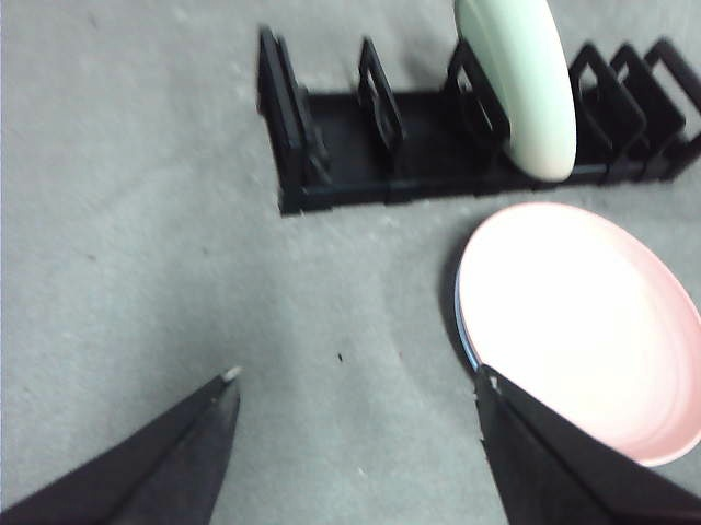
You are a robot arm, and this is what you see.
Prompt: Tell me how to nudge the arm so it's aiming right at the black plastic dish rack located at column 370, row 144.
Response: right 0.9 cm and up 1.6 cm

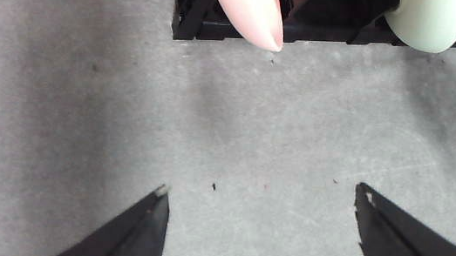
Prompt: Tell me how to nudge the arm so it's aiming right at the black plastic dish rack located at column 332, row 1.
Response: right 6.7 cm and up 2.9 cm

